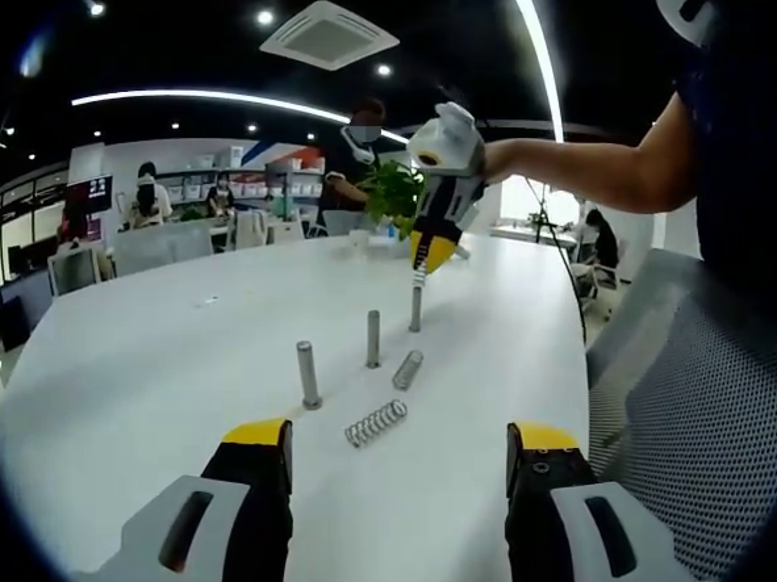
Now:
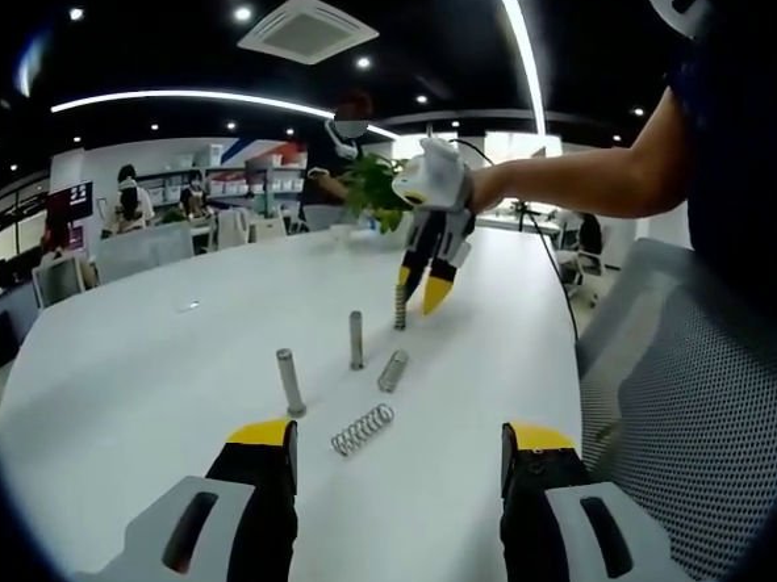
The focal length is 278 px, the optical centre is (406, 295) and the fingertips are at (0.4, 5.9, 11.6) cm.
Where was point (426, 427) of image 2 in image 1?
[437, 424]
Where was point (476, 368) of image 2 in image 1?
[488, 371]
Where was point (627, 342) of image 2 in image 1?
[637, 351]
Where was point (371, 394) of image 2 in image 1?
[385, 391]
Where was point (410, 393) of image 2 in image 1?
[424, 391]
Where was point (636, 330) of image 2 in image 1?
[646, 339]
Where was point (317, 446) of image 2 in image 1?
[330, 436]
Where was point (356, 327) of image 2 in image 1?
[374, 326]
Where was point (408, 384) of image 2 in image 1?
[422, 383]
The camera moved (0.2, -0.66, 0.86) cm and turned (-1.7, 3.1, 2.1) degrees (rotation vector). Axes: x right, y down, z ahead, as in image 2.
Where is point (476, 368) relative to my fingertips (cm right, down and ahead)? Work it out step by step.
Match in image 1: (488, 371)
Lens distortion: too large to triangulate
Depth by eye ≈ 26.9 cm
Right of the camera ≈ 7.1 cm
Down from the camera ≈ 7.4 cm
Offset = (right, down, depth) − fingertips = (7.1, 7.4, 26.9) − (0.4, 5.9, 11.6) = (6.7, 1.5, 15.3) cm
Between the fingers? no
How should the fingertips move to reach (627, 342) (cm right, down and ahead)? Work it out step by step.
Match in image 1: (637, 351)
Lens distortion: too large to triangulate
Depth by eye ≈ 23.0 cm
Right of the camera ≈ 24.2 cm
Down from the camera ≈ 5.1 cm
Offset = (right, down, depth) − fingertips = (24.2, 5.1, 23.0) − (0.4, 5.9, 11.6) = (23.8, -0.8, 11.4) cm
Between the fingers? no
